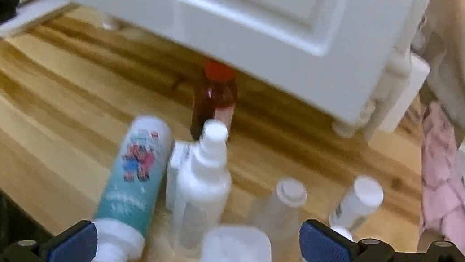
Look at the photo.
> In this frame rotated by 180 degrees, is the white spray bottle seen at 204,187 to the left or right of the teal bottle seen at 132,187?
left
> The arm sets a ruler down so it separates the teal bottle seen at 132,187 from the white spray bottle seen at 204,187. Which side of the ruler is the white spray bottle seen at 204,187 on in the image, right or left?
right
